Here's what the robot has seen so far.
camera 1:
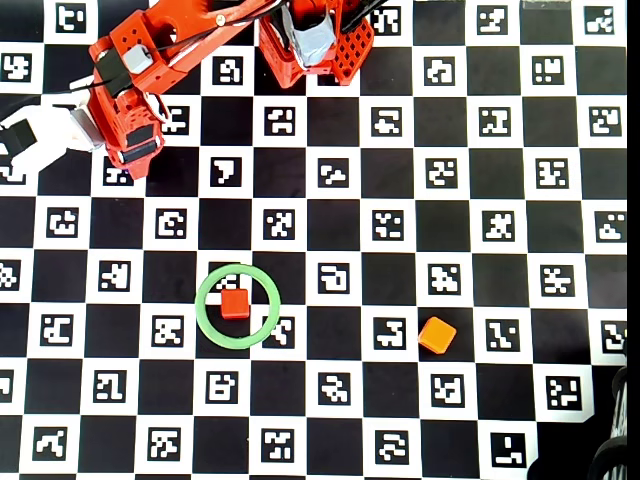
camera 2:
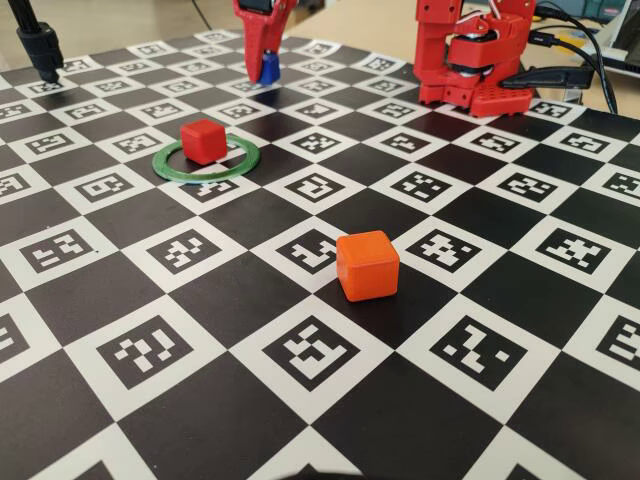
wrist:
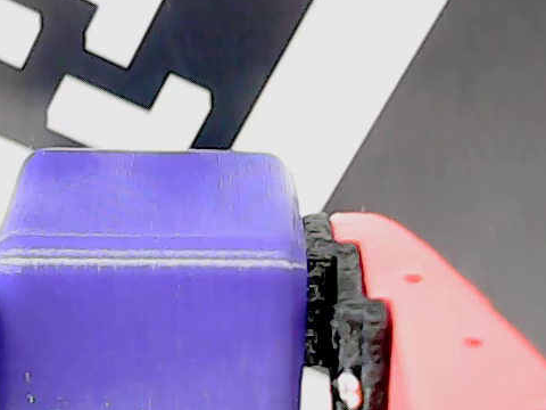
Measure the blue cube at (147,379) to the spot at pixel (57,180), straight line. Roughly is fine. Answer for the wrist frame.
0.03 metres
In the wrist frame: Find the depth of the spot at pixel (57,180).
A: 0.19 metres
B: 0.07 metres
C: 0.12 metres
C: 0.12 metres
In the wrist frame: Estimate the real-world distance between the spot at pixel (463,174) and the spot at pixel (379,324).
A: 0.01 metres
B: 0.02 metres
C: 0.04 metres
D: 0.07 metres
D: 0.07 metres
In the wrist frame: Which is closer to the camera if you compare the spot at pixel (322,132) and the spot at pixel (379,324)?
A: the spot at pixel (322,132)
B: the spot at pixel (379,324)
B: the spot at pixel (379,324)
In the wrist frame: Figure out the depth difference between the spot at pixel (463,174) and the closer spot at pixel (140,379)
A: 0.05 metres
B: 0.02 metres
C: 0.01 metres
A: 0.05 metres
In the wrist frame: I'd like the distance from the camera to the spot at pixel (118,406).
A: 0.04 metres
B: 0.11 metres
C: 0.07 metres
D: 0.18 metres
B: 0.11 metres
